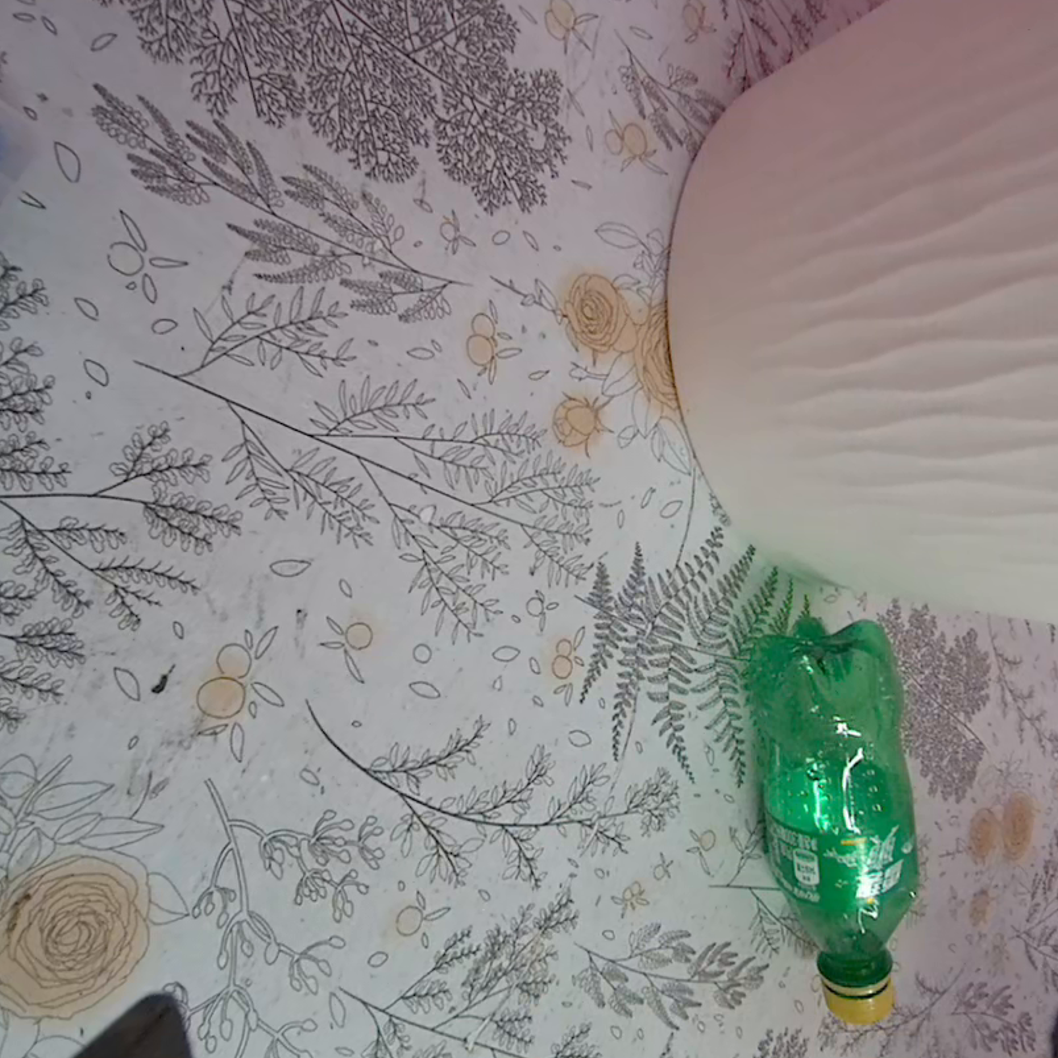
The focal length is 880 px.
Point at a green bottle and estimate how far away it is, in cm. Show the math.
Location: (820, 681)
Endpoints: (764, 829), (912, 812)
Apparent size = √((912 - 764)² + (829 - 812)²) = 149 px
True size ≈ 6.0 cm
Distance = focal length × true size / apparent size = 880 × 6.0 / 149 = 35.4 cm
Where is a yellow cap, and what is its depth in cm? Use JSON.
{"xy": [864, 1005], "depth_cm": 38.0}
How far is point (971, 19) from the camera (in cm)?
25.7
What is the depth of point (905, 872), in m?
0.363
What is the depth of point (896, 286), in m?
0.264
